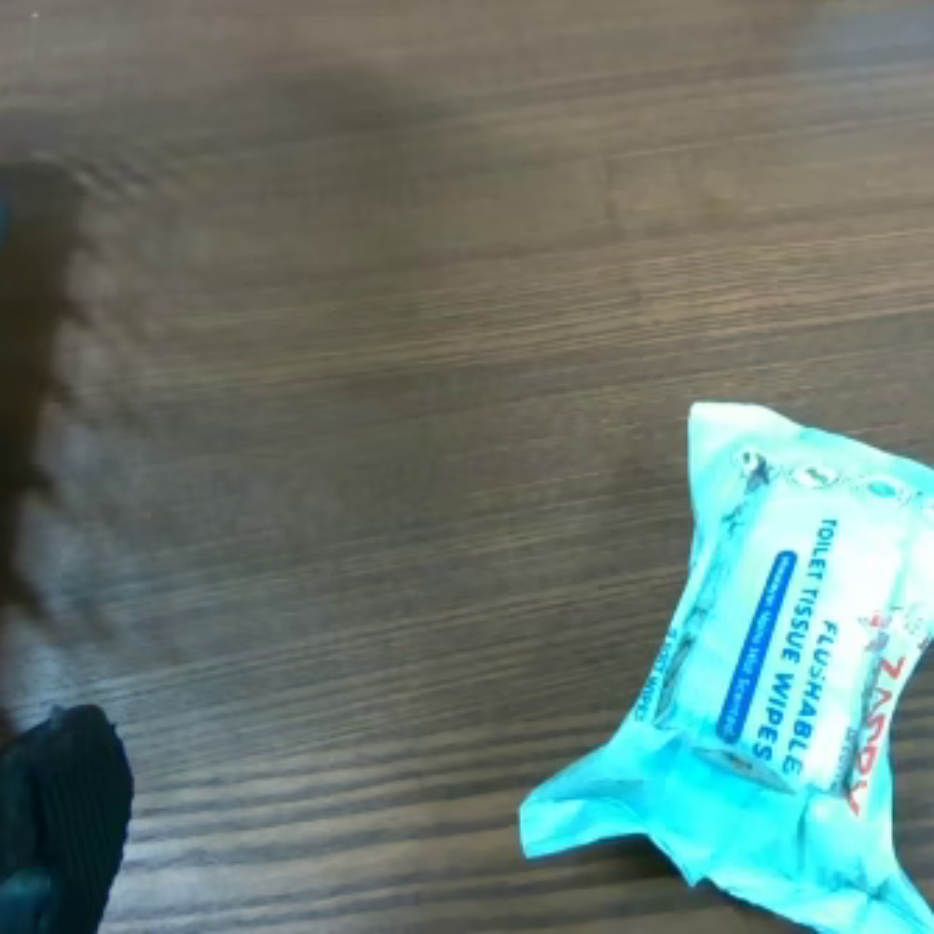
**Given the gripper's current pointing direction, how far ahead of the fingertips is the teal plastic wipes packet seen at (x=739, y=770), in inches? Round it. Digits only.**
2

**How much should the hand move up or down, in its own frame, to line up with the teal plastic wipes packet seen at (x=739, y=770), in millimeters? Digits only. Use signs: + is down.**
60

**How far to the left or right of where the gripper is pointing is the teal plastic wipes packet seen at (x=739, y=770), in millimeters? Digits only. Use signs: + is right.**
27

